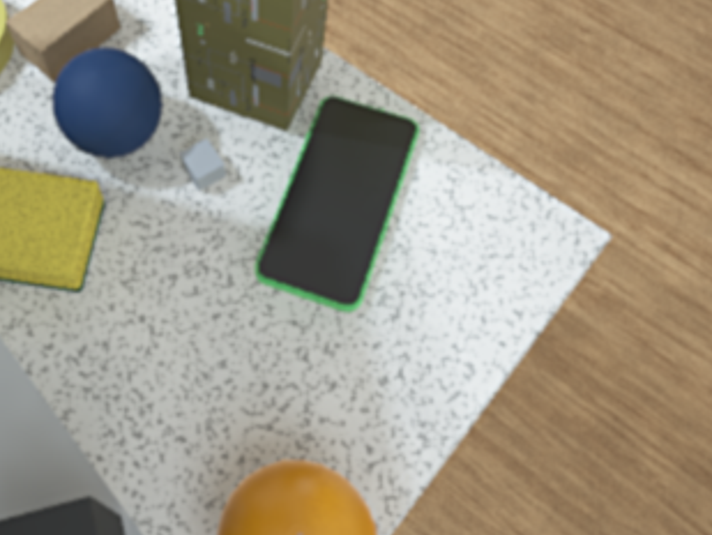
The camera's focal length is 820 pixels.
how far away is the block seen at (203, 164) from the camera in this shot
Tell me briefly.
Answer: Close to 0.510 m.
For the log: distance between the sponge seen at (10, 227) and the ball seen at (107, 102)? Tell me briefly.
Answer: ~0.095 m
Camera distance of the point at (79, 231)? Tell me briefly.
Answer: 0.471 m from the camera.
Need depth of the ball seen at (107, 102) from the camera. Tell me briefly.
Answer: 0.467 m.
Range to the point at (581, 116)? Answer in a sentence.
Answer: It's 1.597 m away.
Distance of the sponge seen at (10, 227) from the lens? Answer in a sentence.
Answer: I'd estimate 0.468 m.
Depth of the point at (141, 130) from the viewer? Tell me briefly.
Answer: Depth: 0.487 m.
